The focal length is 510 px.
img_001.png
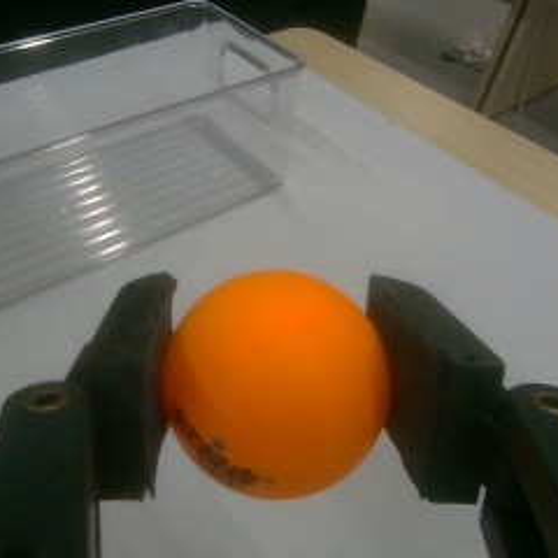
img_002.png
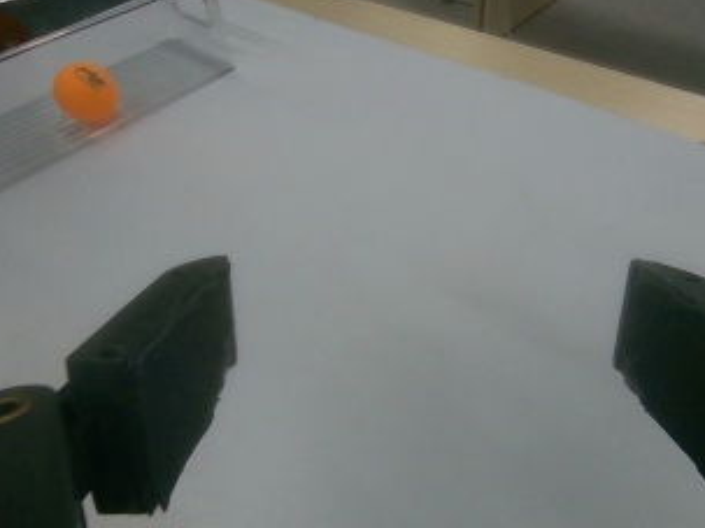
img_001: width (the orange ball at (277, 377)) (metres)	0.04
